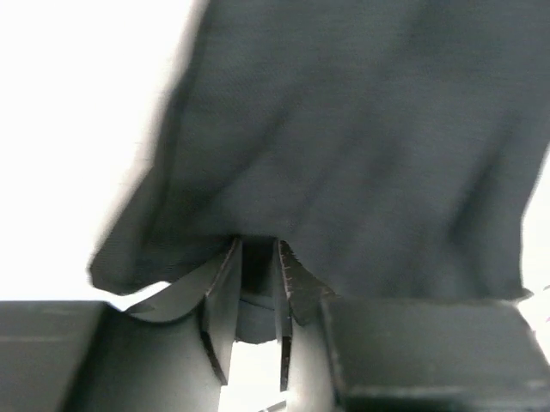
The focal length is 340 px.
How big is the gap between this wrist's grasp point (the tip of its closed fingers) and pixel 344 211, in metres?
0.059

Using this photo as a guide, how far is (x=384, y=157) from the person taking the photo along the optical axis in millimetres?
177

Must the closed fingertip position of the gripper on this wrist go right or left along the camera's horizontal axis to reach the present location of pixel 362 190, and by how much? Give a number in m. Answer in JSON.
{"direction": "right", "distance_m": 0.056}

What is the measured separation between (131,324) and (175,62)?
98 mm

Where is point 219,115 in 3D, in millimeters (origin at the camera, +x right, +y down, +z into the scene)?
(-18, -35, 125)

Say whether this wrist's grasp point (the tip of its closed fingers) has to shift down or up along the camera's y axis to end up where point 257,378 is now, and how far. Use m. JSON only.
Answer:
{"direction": "down", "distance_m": 0.114}

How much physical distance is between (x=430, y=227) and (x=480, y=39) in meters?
0.107

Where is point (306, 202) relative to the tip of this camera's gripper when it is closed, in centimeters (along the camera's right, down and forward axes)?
(2.4, -2.0, 1.6)

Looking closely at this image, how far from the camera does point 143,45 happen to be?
108 millimetres

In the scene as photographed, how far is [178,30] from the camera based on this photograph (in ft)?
0.361

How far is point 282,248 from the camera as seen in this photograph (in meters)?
0.134

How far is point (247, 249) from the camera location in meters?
0.157

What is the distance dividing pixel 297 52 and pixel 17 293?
142 mm

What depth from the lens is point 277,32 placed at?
0.389 feet

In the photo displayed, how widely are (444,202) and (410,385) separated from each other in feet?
0.660

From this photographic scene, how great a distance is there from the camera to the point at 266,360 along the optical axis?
0.813ft

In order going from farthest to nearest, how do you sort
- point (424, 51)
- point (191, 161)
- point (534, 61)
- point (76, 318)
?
point (534, 61) > point (424, 51) > point (191, 161) > point (76, 318)

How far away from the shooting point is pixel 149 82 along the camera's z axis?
0.114 m

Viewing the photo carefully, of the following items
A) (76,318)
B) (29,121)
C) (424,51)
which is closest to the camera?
(76,318)

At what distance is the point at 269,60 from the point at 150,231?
0.264 ft

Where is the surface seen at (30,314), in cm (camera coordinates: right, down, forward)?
(-2.4, 1.1, 3.4)

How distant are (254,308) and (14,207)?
11.3cm

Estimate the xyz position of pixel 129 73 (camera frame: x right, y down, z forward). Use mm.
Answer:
(-46, -45, 110)

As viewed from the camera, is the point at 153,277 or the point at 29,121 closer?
the point at 29,121

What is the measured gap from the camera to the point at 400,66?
0.501ft

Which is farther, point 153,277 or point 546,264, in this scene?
point 546,264
